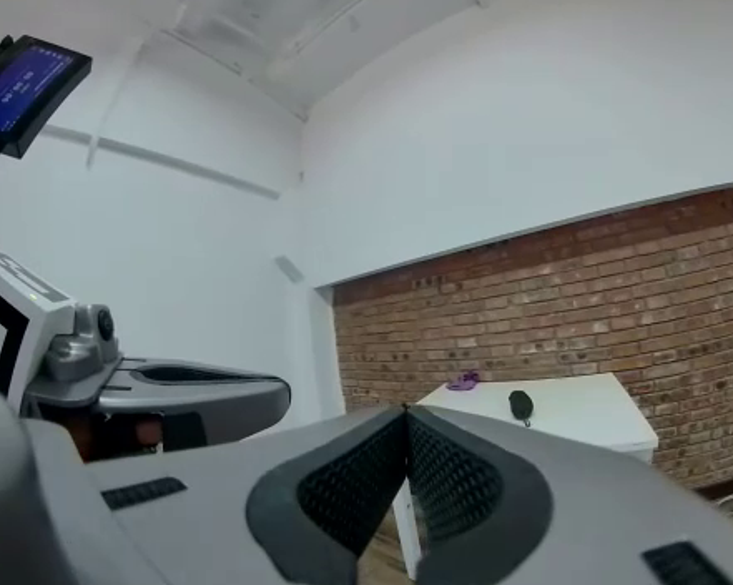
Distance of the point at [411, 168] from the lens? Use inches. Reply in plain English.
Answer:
50.9in.
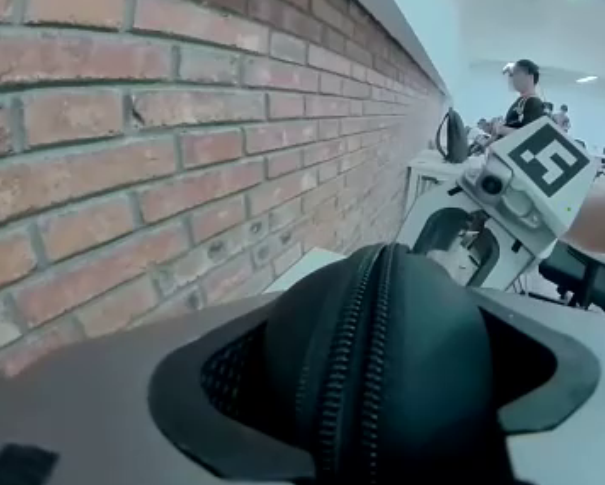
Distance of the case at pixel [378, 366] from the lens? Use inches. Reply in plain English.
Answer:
2.7in.
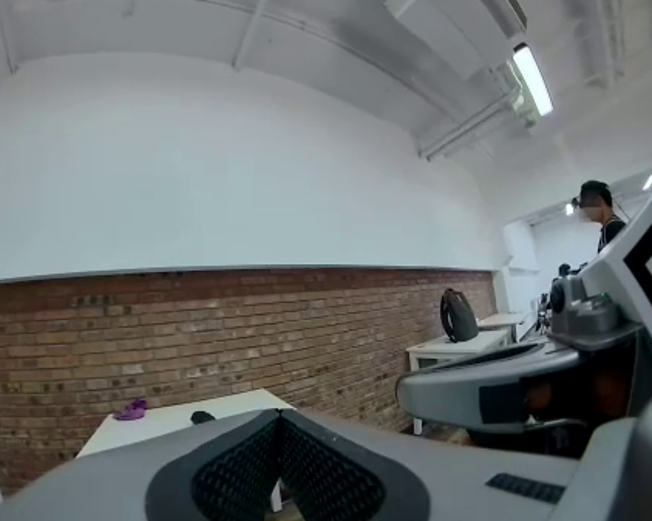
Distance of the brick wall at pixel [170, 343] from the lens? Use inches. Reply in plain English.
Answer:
36.3in.
